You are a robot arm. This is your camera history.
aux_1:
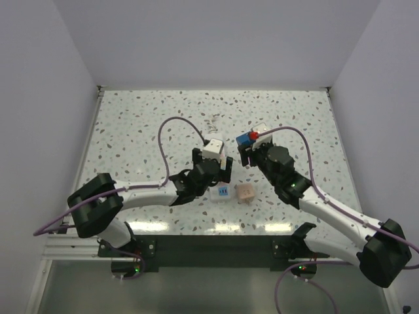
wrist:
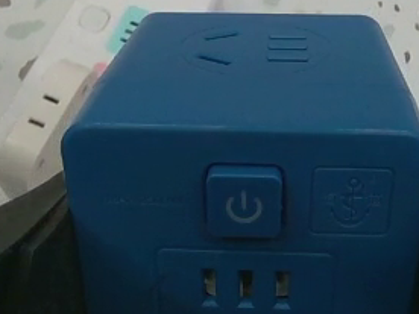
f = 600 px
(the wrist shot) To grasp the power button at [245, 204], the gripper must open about 1.2 cm.
